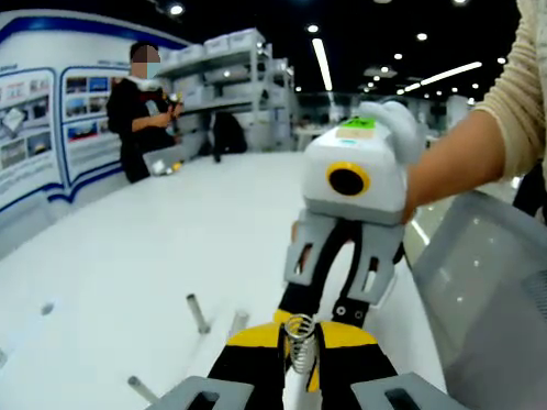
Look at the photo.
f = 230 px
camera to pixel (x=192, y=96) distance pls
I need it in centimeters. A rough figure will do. 240 cm.
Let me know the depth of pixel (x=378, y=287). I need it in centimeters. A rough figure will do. 14 cm.
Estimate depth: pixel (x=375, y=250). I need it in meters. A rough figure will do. 0.15 m.
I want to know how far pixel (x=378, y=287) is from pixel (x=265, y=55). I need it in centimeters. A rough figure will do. 278 cm.
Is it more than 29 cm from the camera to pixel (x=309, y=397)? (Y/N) N.
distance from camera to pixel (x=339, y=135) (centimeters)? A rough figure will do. 14 cm.
